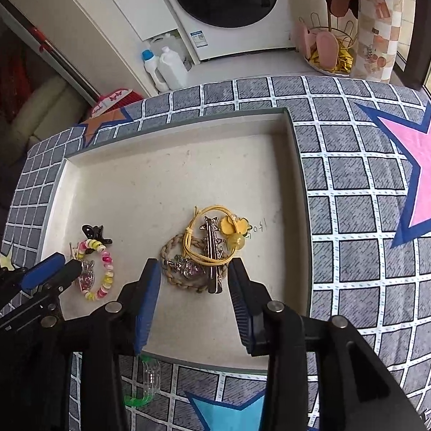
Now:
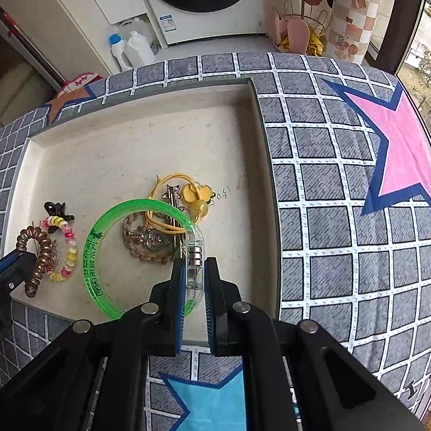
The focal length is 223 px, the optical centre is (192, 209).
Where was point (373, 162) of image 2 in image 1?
[405, 192]
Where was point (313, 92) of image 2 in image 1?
[348, 118]
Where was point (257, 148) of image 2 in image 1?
[292, 180]
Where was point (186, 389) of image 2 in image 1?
[210, 408]
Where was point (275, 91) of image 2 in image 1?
[311, 118]
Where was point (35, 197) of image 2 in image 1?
[72, 218]
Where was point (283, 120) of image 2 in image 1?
[318, 150]
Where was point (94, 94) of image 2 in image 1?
[130, 117]
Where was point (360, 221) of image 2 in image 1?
[389, 254]
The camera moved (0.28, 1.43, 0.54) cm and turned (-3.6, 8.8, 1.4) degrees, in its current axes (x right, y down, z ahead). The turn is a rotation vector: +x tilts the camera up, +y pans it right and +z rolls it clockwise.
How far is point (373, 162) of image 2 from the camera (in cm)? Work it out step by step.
Match in image 1: (405, 192)
Lens distortion: too large to triangulate
Depth by eye ≈ 15.6 cm
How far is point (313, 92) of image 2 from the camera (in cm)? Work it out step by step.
Match in image 1: (348, 118)
Lens distortion: too large to triangulate
Depth by eye ≈ 18.9 cm
